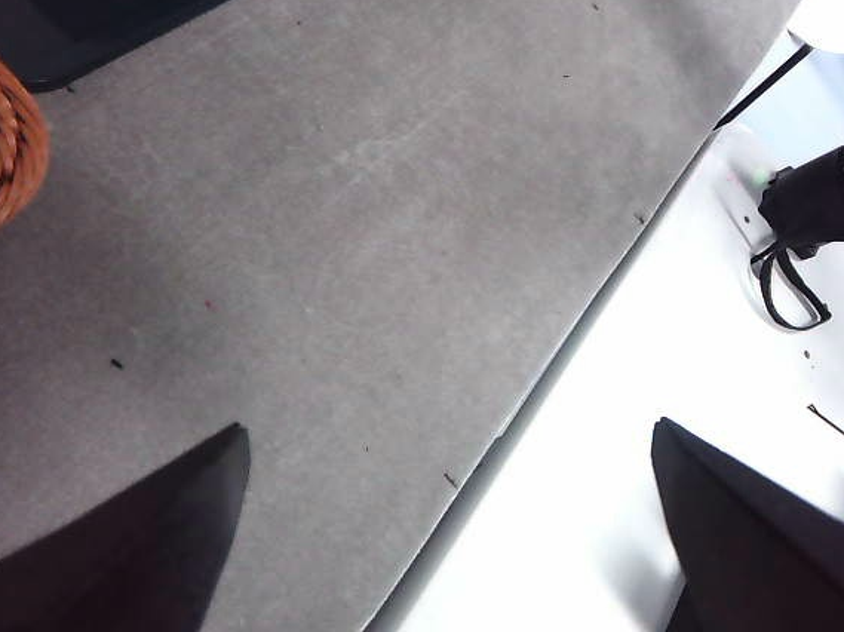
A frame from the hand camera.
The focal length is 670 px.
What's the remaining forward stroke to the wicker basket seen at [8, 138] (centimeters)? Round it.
roughly 12 cm
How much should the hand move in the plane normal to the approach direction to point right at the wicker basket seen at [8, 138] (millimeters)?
left 146 mm / up 36 mm
